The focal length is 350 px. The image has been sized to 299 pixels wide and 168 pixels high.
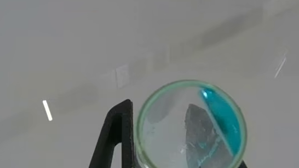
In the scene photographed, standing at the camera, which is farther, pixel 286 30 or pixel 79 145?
pixel 79 145

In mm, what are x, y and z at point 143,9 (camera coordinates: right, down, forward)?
(-7, -77, 380)

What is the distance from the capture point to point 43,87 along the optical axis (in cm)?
40.0

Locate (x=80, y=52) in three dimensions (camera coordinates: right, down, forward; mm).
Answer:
(-76, -33, 391)

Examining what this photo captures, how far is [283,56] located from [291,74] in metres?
0.023

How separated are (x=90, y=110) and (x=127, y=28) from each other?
0.333ft

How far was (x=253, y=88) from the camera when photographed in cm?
39.4

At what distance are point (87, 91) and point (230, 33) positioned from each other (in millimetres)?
167

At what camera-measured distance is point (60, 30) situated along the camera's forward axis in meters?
0.386

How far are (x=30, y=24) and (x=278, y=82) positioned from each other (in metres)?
0.274

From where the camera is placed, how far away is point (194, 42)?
1.268 ft

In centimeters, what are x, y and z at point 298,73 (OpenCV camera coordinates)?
(15.8, -1.1, 38.8)

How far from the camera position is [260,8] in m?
0.376

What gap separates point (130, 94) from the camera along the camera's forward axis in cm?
40.0

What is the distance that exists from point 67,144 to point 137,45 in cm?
14.4

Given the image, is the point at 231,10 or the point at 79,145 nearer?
the point at 231,10

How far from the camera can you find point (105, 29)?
385 mm

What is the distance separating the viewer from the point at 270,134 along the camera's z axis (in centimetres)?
40.4

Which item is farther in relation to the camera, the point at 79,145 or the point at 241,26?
the point at 79,145

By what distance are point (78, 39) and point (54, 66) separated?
0.134 feet

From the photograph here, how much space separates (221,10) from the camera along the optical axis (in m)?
0.378
